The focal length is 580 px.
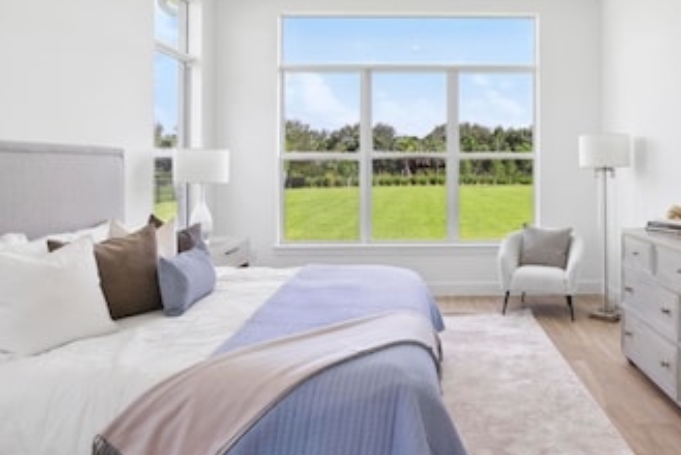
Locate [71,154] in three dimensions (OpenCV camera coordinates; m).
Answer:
(-1.42, -0.42, 3.46)

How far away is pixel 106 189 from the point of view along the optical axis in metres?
3.83

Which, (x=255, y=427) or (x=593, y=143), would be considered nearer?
(x=255, y=427)

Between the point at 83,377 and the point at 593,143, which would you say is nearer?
the point at 83,377

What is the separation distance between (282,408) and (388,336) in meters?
0.49

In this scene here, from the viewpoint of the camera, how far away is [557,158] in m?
5.32

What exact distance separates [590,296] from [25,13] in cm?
477

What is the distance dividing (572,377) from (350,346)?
1.90 metres

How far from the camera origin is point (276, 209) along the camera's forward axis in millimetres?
5726

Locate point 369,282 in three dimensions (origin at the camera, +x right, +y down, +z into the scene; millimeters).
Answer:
(176, 282, 3181)

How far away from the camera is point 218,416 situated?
1.87 metres

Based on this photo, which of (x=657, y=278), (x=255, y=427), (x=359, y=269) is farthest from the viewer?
(x=359, y=269)

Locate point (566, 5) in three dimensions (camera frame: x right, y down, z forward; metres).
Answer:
(2.17, -2.14, 5.14)

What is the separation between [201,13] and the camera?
5.34 meters

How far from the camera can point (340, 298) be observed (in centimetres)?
285

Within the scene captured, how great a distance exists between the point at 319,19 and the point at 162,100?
170cm

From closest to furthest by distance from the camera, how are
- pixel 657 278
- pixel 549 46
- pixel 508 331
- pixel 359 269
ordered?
pixel 657 278, pixel 359 269, pixel 508 331, pixel 549 46

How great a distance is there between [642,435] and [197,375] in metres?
2.03

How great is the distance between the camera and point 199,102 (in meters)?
5.47

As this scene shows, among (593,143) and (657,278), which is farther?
(593,143)

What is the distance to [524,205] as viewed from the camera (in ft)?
18.2

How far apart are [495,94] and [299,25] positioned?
202 cm

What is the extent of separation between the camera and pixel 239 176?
5763 mm
